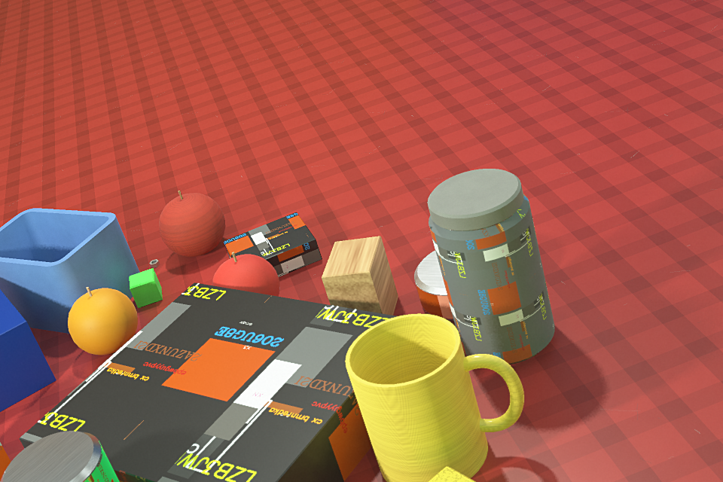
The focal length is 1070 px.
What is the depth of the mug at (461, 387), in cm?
77.2
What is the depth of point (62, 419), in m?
0.886
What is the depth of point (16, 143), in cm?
167.0
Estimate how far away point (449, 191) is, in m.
0.856
